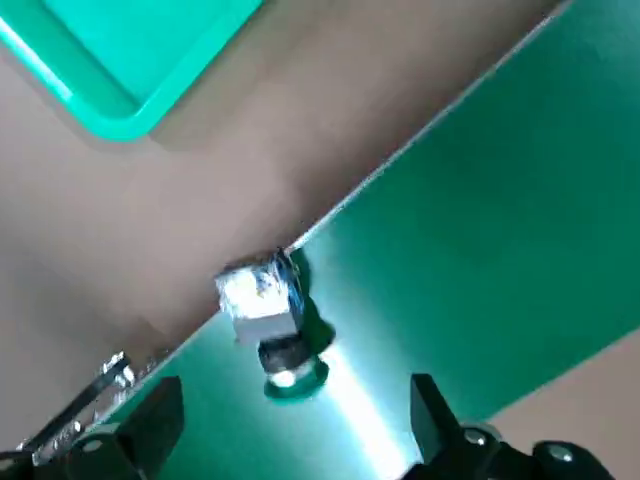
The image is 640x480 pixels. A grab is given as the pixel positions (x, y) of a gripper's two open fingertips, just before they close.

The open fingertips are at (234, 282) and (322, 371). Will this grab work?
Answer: No

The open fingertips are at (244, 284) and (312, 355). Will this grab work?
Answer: No

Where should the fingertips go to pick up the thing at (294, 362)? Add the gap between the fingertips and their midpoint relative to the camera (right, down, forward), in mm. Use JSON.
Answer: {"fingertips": [[221, 331], [341, 323]], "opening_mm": 72, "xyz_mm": [-24, 49, 222]}

